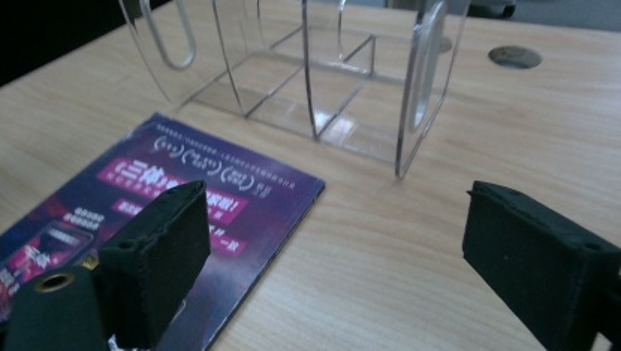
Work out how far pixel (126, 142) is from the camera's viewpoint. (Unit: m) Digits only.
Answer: 0.285
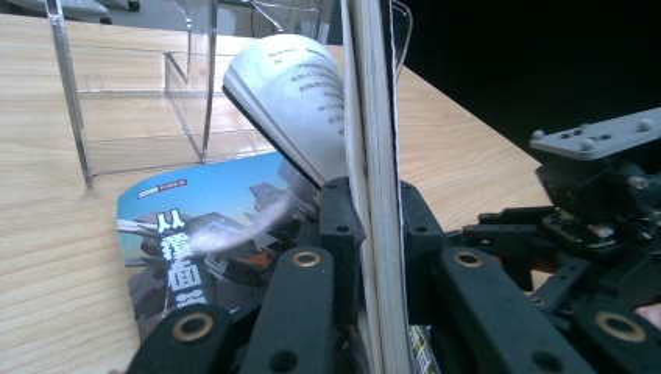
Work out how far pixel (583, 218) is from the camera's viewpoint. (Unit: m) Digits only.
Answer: 0.180
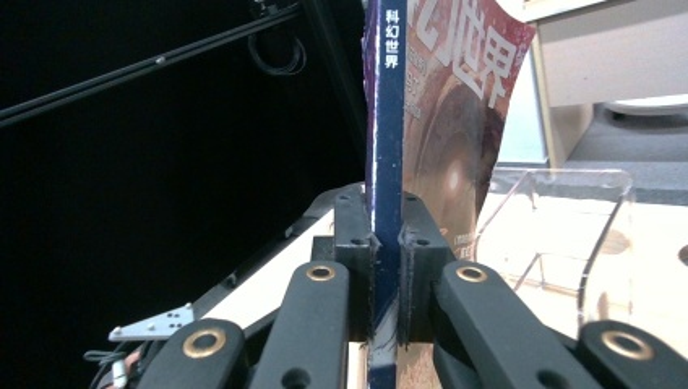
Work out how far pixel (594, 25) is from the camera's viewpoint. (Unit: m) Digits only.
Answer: 1.175
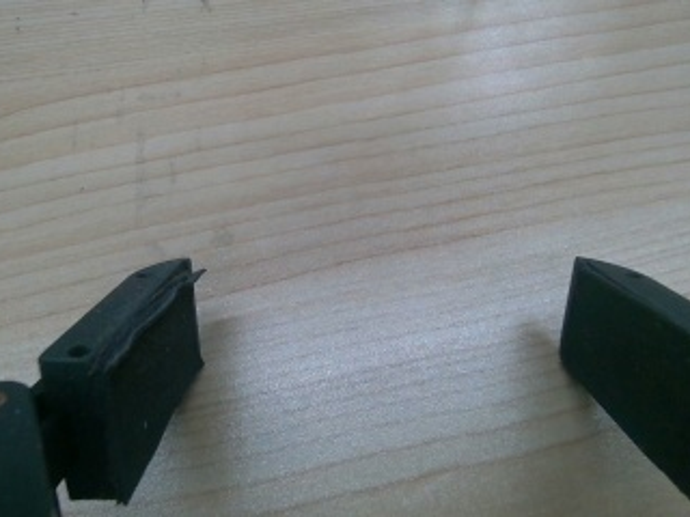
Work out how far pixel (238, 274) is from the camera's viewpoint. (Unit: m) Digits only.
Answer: 0.112
